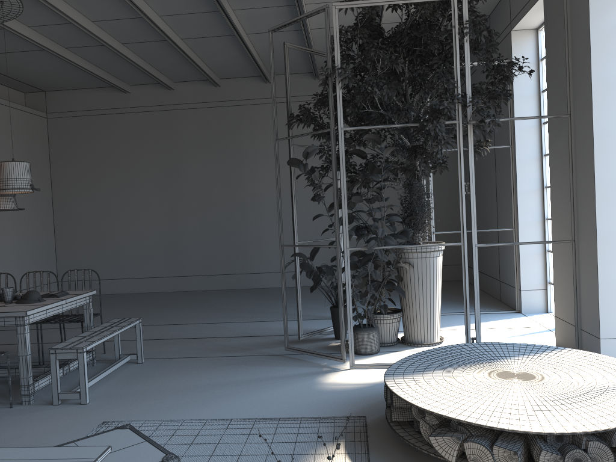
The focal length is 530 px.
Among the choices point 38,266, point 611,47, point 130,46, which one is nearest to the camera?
point 611,47

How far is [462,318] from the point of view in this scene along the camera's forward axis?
23.1ft

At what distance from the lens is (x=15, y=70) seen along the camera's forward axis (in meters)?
9.62

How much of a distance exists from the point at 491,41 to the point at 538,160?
2.59 m

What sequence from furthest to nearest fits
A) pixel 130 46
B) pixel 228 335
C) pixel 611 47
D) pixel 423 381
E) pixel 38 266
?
pixel 38 266
pixel 130 46
pixel 228 335
pixel 611 47
pixel 423 381

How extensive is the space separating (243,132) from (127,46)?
2.97 metres

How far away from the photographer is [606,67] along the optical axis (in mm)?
4393

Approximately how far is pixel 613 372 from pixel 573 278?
5.20 ft

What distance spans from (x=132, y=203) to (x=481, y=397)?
944cm

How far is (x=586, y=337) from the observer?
474cm

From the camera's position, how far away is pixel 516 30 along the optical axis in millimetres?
7049

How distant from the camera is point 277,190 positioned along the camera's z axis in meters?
5.55

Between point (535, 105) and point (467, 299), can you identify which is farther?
point (535, 105)

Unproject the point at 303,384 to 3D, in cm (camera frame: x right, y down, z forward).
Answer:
(-4, 134, 464)

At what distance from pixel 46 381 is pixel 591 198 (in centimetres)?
498

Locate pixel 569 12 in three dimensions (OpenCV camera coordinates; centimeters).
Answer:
(233, -194, 476)

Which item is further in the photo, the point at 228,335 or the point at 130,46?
the point at 130,46

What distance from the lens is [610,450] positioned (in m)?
2.61

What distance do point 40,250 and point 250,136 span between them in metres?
4.82

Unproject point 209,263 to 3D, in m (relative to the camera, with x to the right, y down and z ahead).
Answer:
(-2.05, 0.68, 11.06)

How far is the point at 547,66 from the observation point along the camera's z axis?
534 cm

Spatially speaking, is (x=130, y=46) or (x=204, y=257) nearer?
(x=130, y=46)

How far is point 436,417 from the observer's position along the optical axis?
9.88 ft
